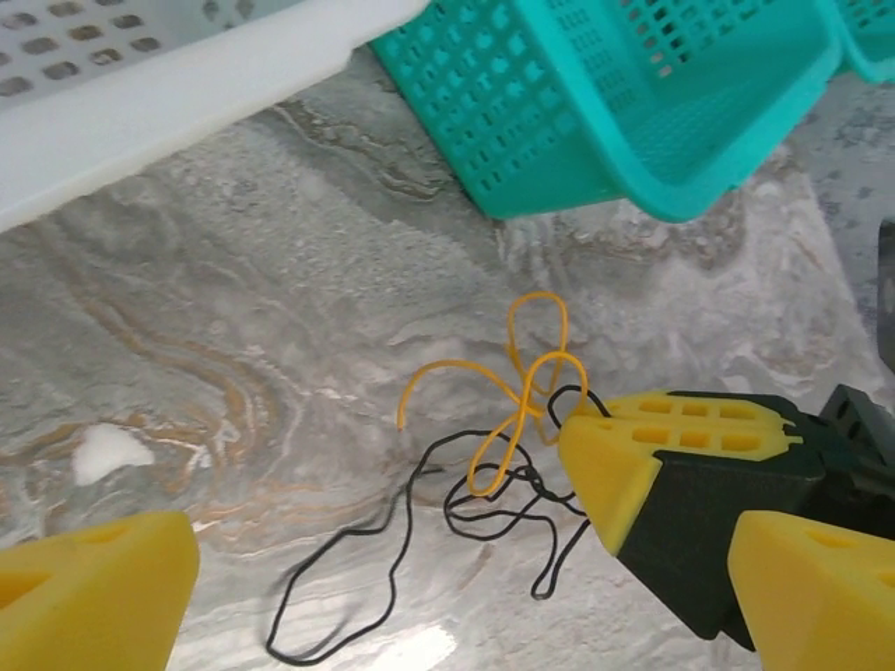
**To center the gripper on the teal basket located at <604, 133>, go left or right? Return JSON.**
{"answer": "right"}

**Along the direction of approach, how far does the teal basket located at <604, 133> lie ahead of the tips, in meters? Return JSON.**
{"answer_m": 0.117}

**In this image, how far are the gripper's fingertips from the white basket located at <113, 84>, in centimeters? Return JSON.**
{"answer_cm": 10.2}

